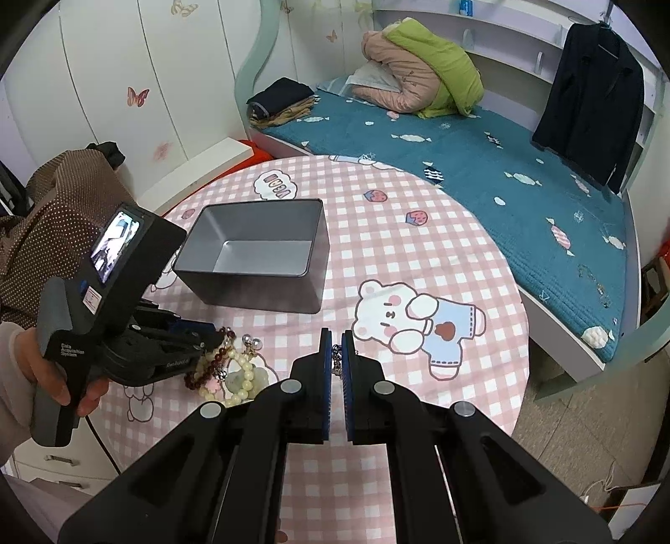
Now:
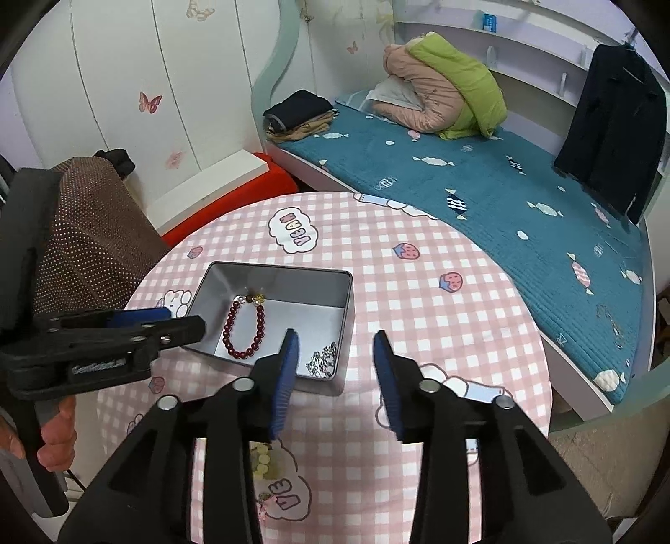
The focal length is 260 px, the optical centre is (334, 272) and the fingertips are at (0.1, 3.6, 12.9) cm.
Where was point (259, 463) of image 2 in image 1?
[244, 380]
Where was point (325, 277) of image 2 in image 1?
[300, 206]
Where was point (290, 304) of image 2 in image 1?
[272, 242]
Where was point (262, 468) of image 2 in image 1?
[247, 385]
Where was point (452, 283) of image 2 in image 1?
[418, 219]
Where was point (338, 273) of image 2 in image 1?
[310, 201]
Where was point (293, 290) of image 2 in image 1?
[273, 225]
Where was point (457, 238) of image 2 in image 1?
[422, 184]
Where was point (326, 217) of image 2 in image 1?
[304, 174]
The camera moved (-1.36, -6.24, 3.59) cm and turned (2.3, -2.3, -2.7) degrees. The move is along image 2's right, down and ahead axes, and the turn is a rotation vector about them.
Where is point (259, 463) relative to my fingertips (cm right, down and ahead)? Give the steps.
Same point in image 1: (244, 380)
Lens distortion: too large to triangulate
Depth ≈ 17.1 cm
Right of the camera ≈ -6.5 cm
Down from the camera ≈ 16.4 cm
Offset = (right, down, depth) - fingertips = (-6.5, 16.4, 17.1) - (0.1, 3.6, 12.9) = (-6.6, 12.8, 4.2) cm
Would closing now pinch that exact spot? no
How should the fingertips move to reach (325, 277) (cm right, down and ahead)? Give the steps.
Same point in image 1: (300, 206)
Lens distortion: small
Corrected for the turn = (300, 206) rotated by (-2.3, 2.3, 2.7) degrees = (314, 216)
Parallax in y = 216 - 277 = -61 px
Pixels from centre = 216 - 272 = -56 px
Depth = (focal length · move down - pixels from centre · move ahead) / parallax = (260 · (-6.24) - (-56) · 3.59) / (-61) = (-1622.4 - (-201.04)) / (-61) = -1421.36 / (-61) = 23.3 cm
Right of the camera = (x - centre x) · depth / focal length = (325 - 334) · 23.3 / 260 = -0.8 cm
Down from the camera = (y - centre y) · depth / focal length = (277 - 272) · 23.3 / 260 = 0.4 cm
Offset = (right, down, depth) - fingertips = (-0.8, 0.4, 23.3) - (0.1, 3.6, 12.9) = (-0.9, -3.2, 10.4) cm
Would closing now pinch that exact spot? no
